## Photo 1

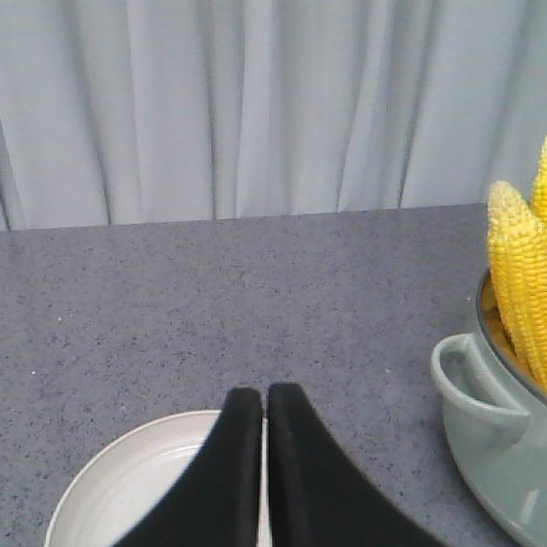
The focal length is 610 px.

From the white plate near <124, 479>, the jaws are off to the right as seen in the photo.
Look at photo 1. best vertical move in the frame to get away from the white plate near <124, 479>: up
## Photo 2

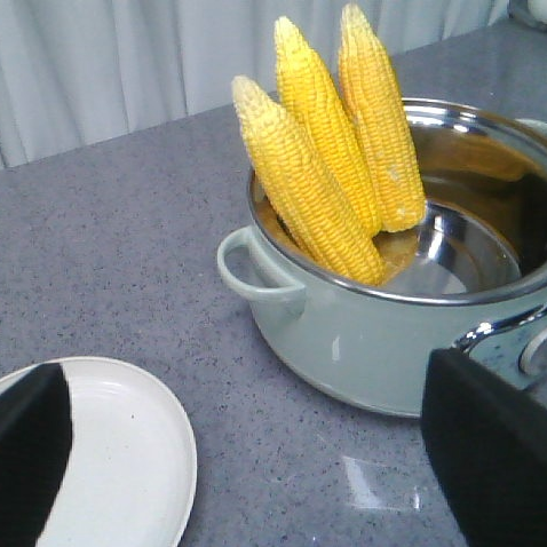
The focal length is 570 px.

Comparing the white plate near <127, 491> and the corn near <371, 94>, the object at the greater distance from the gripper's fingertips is the corn.
